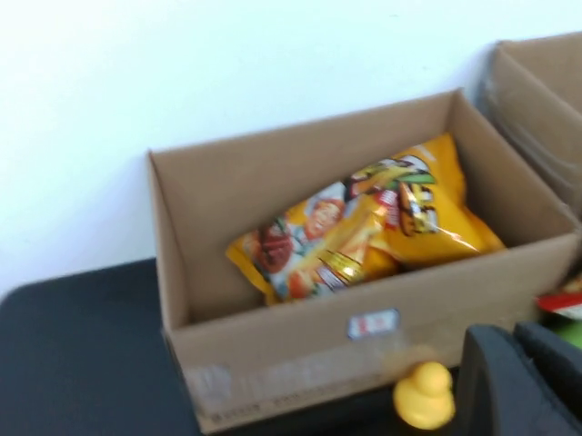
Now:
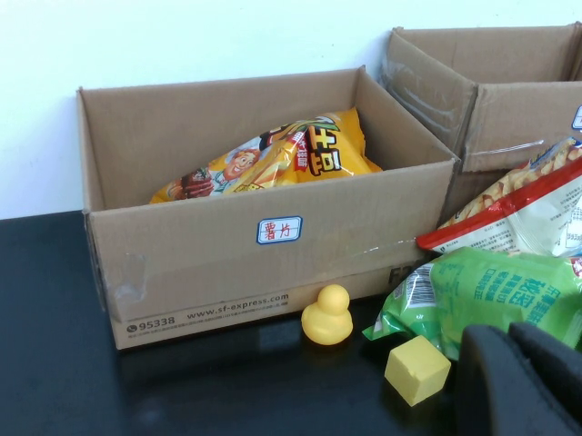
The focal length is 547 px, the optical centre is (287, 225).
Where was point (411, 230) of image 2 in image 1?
[526, 303]
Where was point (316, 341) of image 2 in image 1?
[411, 423]
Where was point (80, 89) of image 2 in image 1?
[149, 152]
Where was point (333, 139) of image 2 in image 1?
[428, 195]
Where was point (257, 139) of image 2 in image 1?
[340, 186]
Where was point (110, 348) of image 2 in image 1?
[195, 431]
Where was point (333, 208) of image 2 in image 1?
[433, 297]
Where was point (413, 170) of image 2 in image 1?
[530, 251]
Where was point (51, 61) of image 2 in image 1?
[118, 121]
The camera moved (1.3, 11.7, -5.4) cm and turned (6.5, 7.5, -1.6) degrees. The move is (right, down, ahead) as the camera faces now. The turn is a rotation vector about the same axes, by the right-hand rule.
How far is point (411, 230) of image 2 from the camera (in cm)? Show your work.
Match in image 1: (526, 303)
Lens distortion: small
With the camera's turn undone = (526, 303) rotated by (-6.5, -7.5, 1.6) degrees = (446, 368)
Parallax in y = 368 - 230 = 138 px
Pixels from centre = 368 - 225 = 143 px
Depth = (focal length * move down - pixels from centre * move ahead) / parallax = (547 * 11.7 - 143 * (-5.4)) / 138 = (6399.9 - (-772.2)) / 138 = 7172.1 / 138 = 52.0 cm
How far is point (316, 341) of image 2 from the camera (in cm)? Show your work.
Match in image 1: (411, 423)
Lens distortion: small
With the camera's turn undone = (411, 423) rotated by (-6.5, -7.5, 1.6) degrees = (335, 494)
Parallax in y = 494 - 341 = 153 px
Pixels from centre = 494 - 225 = 269 px
Depth = (focal length * move down - pixels from centre * move ahead) / parallax = (547 * 11.7 - 269 * (-5.4)) / 153 = (6399.9 - (-1452.6)) / 153 = 7852.5 / 153 = 51.3 cm
